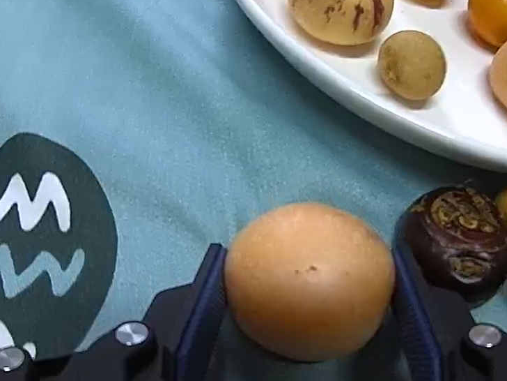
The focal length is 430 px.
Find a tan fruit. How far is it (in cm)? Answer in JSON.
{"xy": [309, 280], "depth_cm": 9.8}
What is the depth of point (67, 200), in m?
0.127
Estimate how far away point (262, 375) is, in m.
0.107
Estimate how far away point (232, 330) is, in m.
0.113
